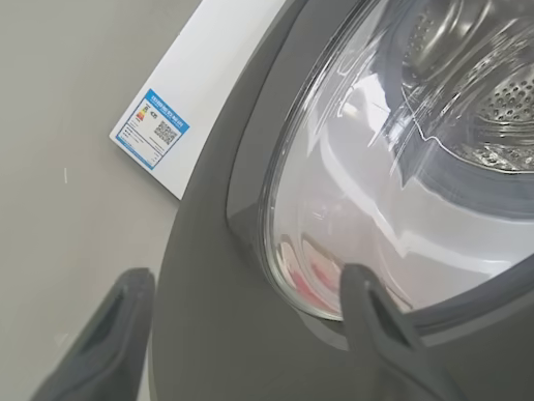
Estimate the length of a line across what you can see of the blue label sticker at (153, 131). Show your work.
Real span ≈ 6.8 cm
Edge pixels: (132, 113), (170, 147)
Apparent span = √((170 - 132)² + (147 - 113)²) = 51 px
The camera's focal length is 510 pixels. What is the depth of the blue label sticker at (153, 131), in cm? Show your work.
Depth = focal length × real span / apparent span = 510 × 6.8 / 51 = 68.0 cm
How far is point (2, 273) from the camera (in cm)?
56.5
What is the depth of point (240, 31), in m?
0.545
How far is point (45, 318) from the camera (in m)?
0.569
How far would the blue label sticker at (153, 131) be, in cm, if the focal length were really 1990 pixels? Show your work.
Depth = focal length × real span / apparent span = 1990 × 6.8 / 51 = 265.3 cm
